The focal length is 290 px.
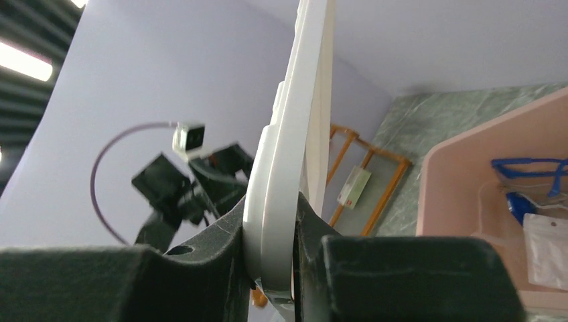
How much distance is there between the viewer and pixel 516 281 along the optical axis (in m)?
0.380

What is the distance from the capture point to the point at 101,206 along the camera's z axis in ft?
2.551

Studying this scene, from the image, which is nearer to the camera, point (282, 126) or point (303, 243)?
point (303, 243)

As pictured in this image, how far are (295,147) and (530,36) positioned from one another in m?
0.481

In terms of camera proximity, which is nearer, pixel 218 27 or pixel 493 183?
pixel 493 183

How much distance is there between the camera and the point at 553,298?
0.230 m

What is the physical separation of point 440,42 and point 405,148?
0.287 m

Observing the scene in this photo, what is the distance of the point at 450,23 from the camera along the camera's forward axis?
0.465 meters

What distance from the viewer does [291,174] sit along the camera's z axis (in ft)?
0.324

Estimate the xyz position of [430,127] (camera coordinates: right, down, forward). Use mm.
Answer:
(338, -76, 693)

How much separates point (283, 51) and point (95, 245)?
2.519 feet

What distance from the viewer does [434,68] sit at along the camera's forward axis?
0.624m

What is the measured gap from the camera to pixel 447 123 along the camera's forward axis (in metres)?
0.642

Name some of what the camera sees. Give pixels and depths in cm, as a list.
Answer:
- lid (295, 134): 10.6 cm
- white packet (546, 245): 34.6 cm
- bin (455, 187): 42.5 cm

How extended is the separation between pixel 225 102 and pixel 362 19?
42.5 cm

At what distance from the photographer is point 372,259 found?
33 millimetres

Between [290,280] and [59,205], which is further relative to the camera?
[59,205]

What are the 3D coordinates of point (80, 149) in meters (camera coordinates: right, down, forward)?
(-0.555, -0.028, 0.766)
